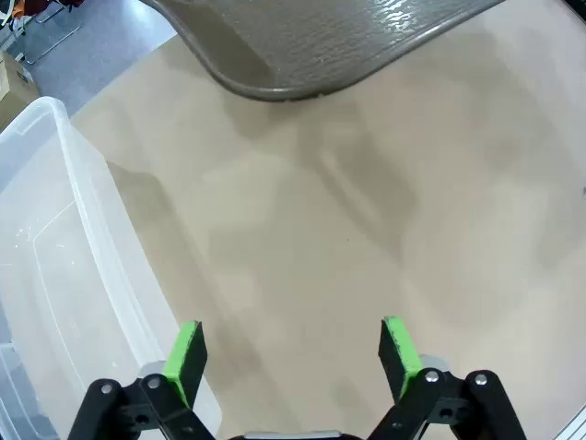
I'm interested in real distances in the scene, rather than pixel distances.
how far between the spot at pixel (63, 387) and the spot at pixel (306, 65)
Reply in plain English.
That's roughly 41.8 centimetres.

What's the distance from my viewpoint to the spot at pixel (104, 306)? Reply in plain English.
I'd estimate 27.1 centimetres.

Estimate depth: the spot at pixel (32, 399). Reply in plain English.
Looks like 26.2 centimetres.

So how far away from us is the spot at pixel (306, 65) in this picture? Reply in plain English.
About 29.5 centimetres from the camera.

i need the depth for the spot at pixel (63, 387)
Reply in plain English.
26.1 centimetres from the camera.

